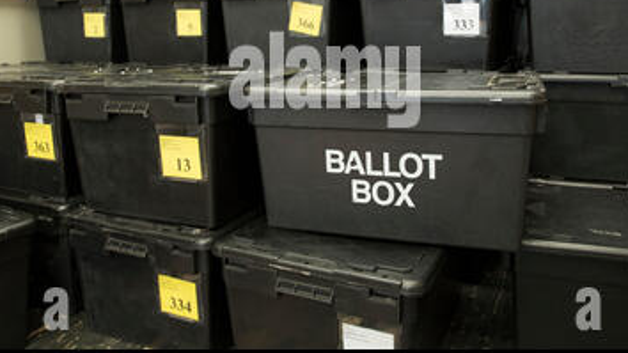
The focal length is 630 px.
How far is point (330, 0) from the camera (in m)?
1.710
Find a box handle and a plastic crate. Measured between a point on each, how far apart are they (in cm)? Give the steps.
Box handle: pixel (304, 290), depth ≈ 126.4 cm
Plastic crate: pixel (403, 164), depth ≈ 127.0 cm
Offset in the image plane ≈ 32.1 cm
Depth offset = 127.0 − 126.4 = 0.6 cm
Total distance = √(offset in the image plane² + depth offset²) = √(32.1² + 0.6²) = 32.1 cm
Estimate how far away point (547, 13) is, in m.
1.593
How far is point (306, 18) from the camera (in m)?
1.726
